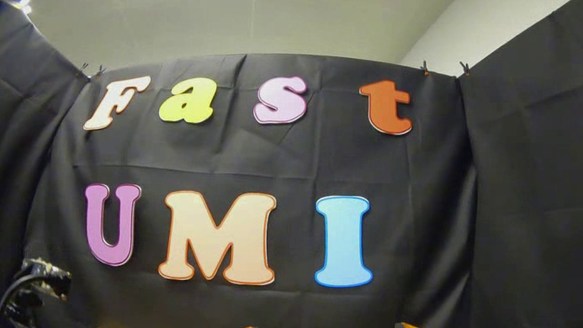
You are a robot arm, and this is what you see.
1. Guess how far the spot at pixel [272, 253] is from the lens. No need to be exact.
0.80 m
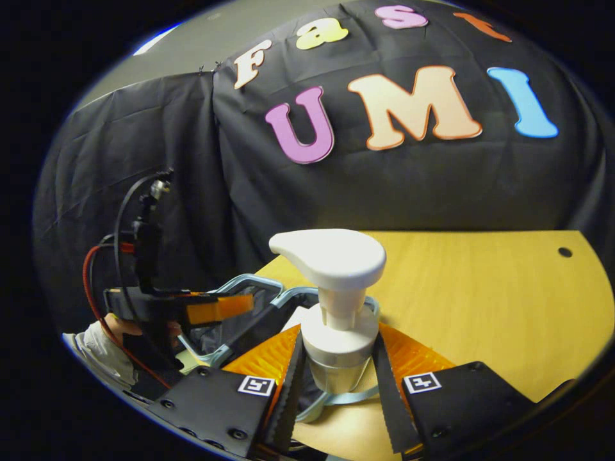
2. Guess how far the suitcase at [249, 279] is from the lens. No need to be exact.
0.60 m
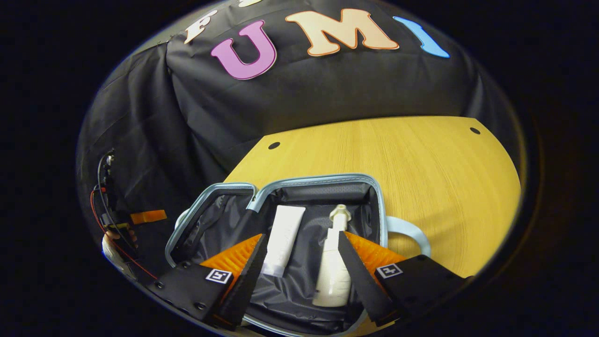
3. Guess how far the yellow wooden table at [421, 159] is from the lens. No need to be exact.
0.33 m
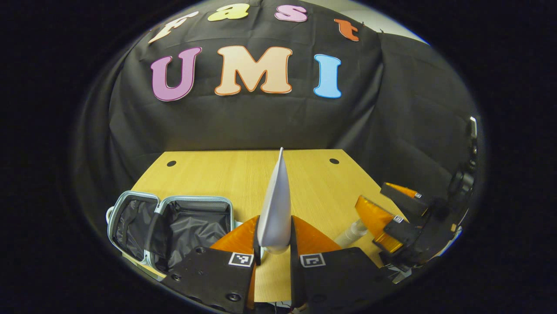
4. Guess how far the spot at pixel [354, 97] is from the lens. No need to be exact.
0.64 m
